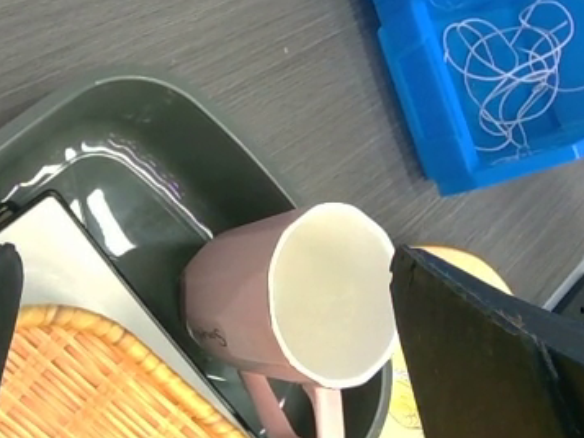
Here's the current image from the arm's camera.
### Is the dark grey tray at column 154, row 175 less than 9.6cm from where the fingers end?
No

